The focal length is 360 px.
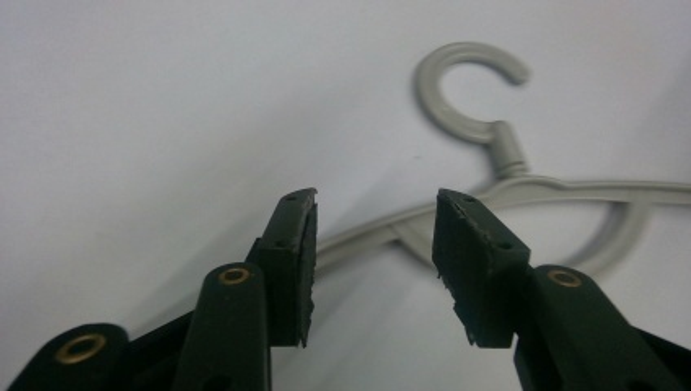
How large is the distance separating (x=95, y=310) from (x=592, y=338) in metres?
0.16

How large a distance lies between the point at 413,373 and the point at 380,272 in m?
0.04

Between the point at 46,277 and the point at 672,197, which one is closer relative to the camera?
the point at 46,277

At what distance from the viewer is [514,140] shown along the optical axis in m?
0.18

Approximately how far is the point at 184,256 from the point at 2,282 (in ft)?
0.23

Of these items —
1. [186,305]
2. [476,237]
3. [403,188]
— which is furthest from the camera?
[403,188]

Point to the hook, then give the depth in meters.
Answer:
[431,88], 0.188 meters

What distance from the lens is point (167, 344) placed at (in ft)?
0.21

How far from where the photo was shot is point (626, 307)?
0.15 metres

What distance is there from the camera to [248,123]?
0.572 ft

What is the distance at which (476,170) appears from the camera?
17.4 cm

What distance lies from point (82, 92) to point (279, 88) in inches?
3.85

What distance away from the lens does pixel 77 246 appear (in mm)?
149

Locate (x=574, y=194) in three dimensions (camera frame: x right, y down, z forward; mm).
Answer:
(112, -1, 172)

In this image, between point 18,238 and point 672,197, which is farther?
point 672,197

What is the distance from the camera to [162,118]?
0.17 m

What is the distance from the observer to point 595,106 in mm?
192

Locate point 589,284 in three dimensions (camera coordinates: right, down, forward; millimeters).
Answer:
(47, 17, 67)
